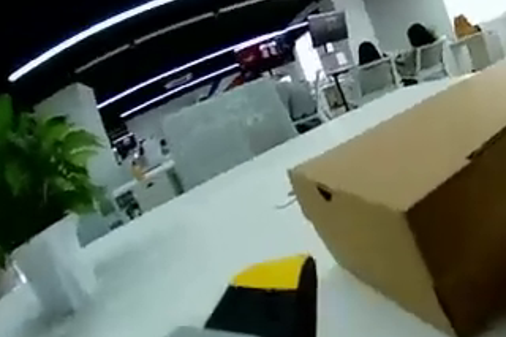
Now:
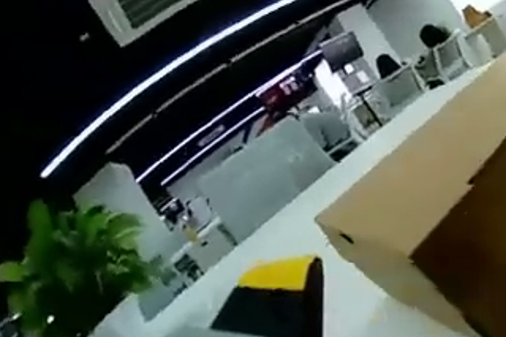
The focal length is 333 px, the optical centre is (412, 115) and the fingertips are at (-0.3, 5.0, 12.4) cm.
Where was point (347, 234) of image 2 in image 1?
[326, 189]
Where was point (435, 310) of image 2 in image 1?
[389, 284]
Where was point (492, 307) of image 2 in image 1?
[453, 291]
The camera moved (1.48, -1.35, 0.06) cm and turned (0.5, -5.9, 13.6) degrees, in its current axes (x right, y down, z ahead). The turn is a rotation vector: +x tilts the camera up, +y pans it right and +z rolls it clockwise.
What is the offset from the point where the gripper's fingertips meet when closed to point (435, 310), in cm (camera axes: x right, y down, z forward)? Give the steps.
In image 1: (389, 284)
Lens distortion: noticeable, but triangulation still works here
With the camera's turn undone = (389, 284) rotated by (-0.5, 5.9, -13.6) degrees = (464, 285)
Disparity in x = 464 - 435 = 29 px
Pixels from centre = 464 - 412 = 52 px
Depth = (focal length · move right - pixels from centre · move ahead) / disparity = (333 · 1.48 - 52 · 0.06) / 29 = (492.84 - 3.12) / 29 = 489.72 / 29 = 16.9 cm
Right of the camera ≈ 1.3 cm
Down from the camera ≈ 11.4 cm
From the fingertips = (right, down, depth) - fingertips = (1.3, 11.4, 16.9) - (-0.3, 5.0, 12.4) = (1.6, 6.4, 4.5) cm
Is that point where the fingertips would close? no
